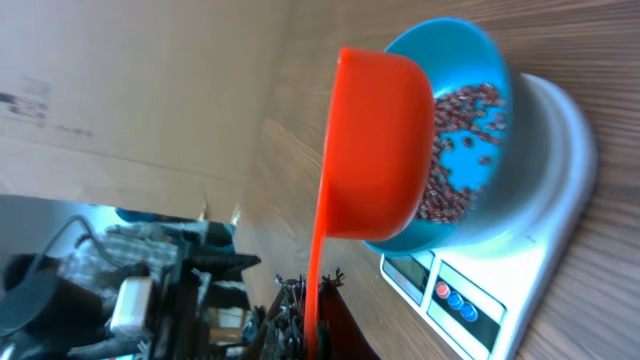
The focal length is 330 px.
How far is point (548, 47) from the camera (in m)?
0.25
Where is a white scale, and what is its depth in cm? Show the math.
Position in the image: (472, 285)
Edges: (432, 327), (585, 120)
Apparent span = √((585 − 432)² + (327 − 120)²) = 257 px
Physical span ≈ 19.9 cm
Depth = focal length × physical span / apparent span = 330 × 19.9 / 257 = 25.6 cm
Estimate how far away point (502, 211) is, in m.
0.19
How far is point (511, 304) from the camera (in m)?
0.22
